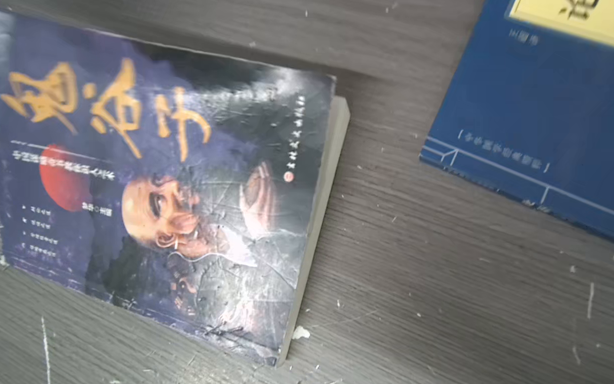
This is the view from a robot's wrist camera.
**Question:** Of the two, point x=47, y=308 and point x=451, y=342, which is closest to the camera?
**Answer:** Point x=451, y=342.

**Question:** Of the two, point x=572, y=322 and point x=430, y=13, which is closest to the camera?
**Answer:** Point x=572, y=322.

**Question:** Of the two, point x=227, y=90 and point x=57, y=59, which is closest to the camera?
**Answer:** Point x=227, y=90.

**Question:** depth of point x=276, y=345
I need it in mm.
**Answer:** 180 mm.

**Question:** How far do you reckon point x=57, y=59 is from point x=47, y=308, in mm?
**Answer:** 154 mm.

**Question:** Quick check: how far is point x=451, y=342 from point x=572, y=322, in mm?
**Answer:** 61 mm.

